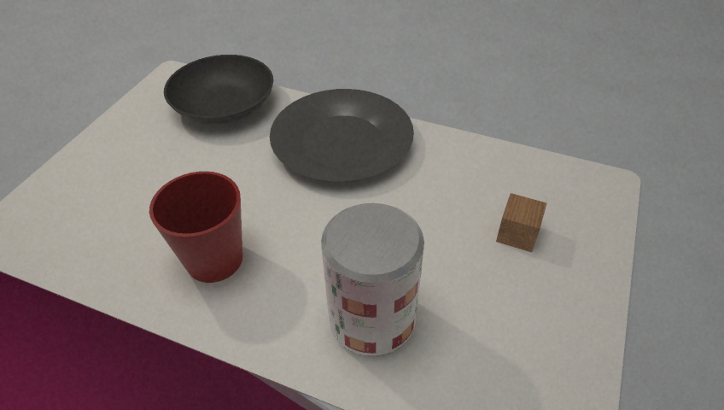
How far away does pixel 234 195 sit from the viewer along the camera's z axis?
483mm

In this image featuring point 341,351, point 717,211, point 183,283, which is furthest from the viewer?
point 717,211

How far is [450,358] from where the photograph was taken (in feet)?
1.479

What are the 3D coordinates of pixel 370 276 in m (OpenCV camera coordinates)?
(0.006, 0.048, 0.374)

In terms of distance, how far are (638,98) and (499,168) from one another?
231 mm

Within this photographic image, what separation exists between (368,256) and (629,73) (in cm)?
52.9

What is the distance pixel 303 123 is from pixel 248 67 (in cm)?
12.5

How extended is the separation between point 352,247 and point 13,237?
0.369 metres

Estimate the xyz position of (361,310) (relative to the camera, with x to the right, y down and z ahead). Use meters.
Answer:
(0.000, 0.076, 0.400)

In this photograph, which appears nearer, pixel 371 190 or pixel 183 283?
pixel 183 283

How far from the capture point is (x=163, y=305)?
1.603 ft

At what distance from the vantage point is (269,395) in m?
1.145

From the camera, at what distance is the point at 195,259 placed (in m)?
0.469

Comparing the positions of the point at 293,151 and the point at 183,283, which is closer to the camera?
the point at 183,283

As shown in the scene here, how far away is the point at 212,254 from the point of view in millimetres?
467

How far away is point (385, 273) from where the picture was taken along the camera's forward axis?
1.228 feet

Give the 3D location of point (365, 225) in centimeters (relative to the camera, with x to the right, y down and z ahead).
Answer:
(0.3, 1.5, 40.4)

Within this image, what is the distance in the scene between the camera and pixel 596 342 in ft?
1.505

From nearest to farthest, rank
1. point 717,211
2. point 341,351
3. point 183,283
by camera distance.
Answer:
point 341,351
point 183,283
point 717,211

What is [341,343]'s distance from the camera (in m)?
0.455

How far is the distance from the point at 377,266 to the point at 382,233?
3.0 centimetres

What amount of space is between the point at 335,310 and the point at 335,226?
6.7 cm
